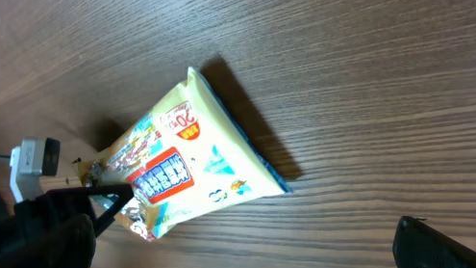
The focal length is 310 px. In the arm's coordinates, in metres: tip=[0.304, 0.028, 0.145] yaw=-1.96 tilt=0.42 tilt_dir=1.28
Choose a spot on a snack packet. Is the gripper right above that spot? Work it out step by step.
Snack packet: at (190, 164)
Where the gripper would land: (334, 74)
Gap right in the picture ≈ -0.117 m
Gap up in the picture ≈ -0.101 m
Picture right, in the arm's axes = (cos(yaw), sin(yaw)) = (cos(-1.96), sin(-1.96)) = (-0.379, -0.925)
Picture up, in the arm's axes = (-sin(yaw), cos(yaw)) = (0.925, -0.379)
Move = gap right × picture right + gap up × picture up = -0.117 × (-0.379, -0.925) + (-0.101) × (0.925, -0.379) = (-0.049, 0.147) m
New position = tip + move = (0.304, 0.028) + (-0.049, 0.147) = (0.255, 0.175) m
Distance to move = √((-0.049)² + 0.147²) = 0.155 m
Lined up (within 0.02 m)? 0.155 ≥ 0.02, so no
